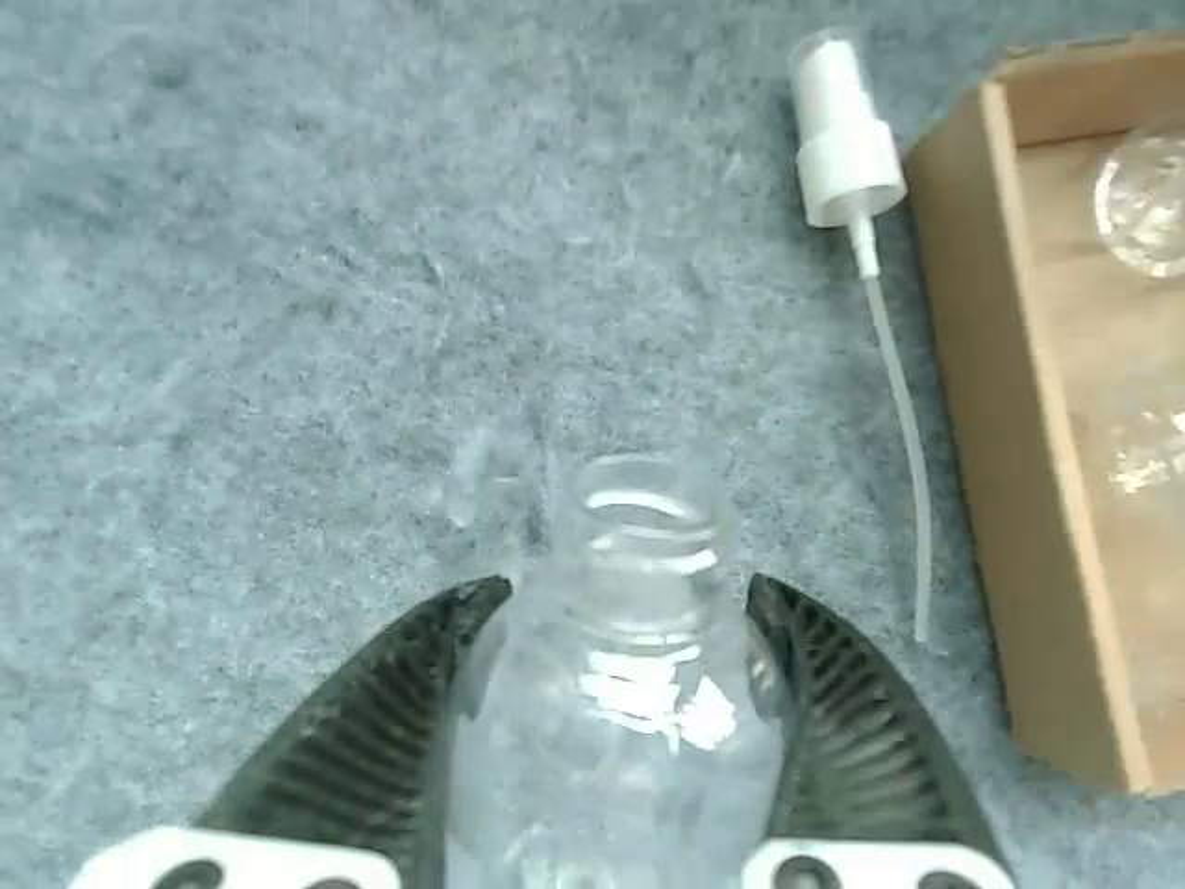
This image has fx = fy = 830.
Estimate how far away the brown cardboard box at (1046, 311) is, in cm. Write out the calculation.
Physical size ≈ 15.7 cm
Endpoints: (1046, 50), (1046, 758)
Size in pixels = 758 - 50 = 708 px
Distance from the camera = focal length × physical size / size in pixels = 830 × 15.7 / 708 = 18.4 cm
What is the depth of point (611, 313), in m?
0.207
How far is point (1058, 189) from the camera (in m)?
0.217
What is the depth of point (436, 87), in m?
0.206
